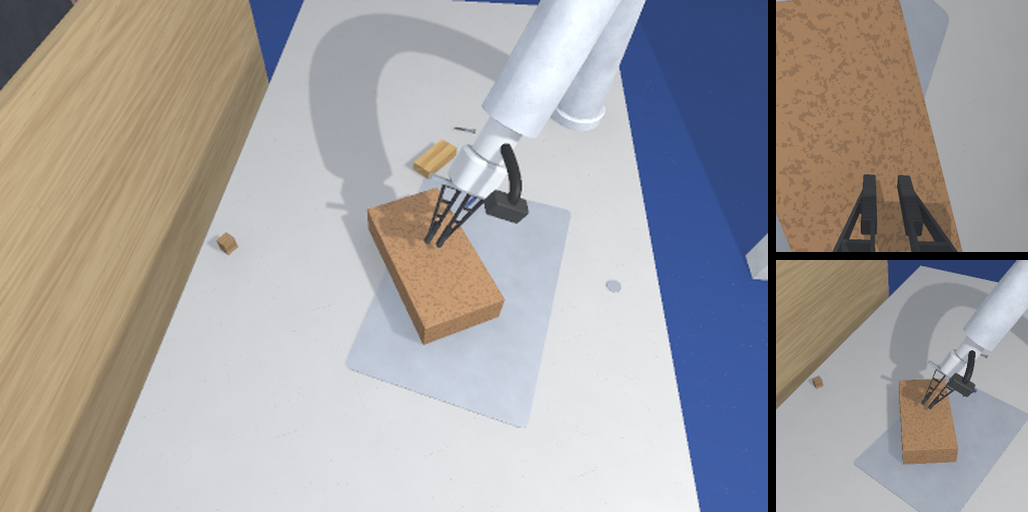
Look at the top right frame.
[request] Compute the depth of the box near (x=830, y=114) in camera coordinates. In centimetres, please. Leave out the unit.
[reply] 12.1
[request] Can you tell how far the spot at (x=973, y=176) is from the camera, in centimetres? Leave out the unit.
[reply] 28.4
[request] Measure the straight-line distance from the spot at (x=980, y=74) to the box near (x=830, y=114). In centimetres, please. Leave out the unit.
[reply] 21.9
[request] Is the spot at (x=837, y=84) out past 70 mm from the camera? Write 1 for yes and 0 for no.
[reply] 1
